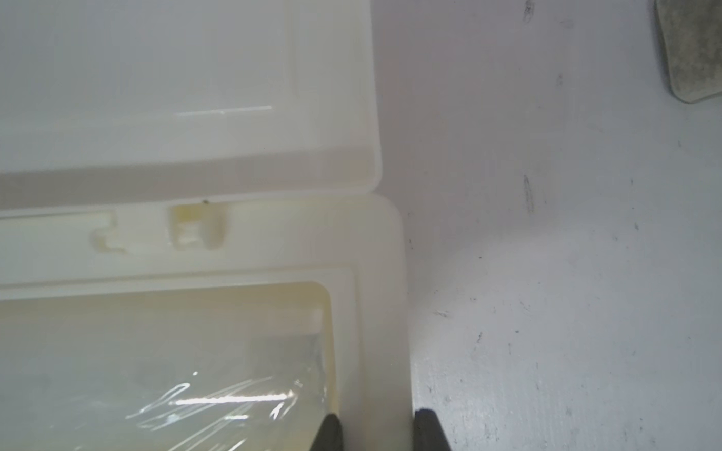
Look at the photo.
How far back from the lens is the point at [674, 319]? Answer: Roughly 17.7 cm.
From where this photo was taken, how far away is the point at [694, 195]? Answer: Roughly 17.5 cm.
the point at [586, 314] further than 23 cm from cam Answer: No.
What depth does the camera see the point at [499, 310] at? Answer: Roughly 17.7 cm.
